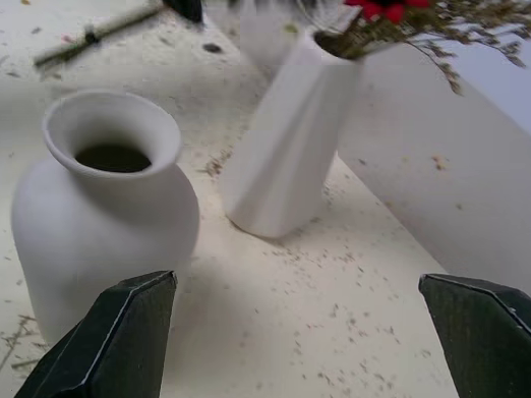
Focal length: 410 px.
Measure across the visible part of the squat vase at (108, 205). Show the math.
Physical size ≈ 7.1 cm
Edges: (12, 232), (191, 183)
Size in the image = sqrt((191 - 12)^2 + (232 - 183)^2) = 186 px
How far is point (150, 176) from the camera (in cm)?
13.4
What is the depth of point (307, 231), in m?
0.338
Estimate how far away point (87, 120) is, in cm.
14.7
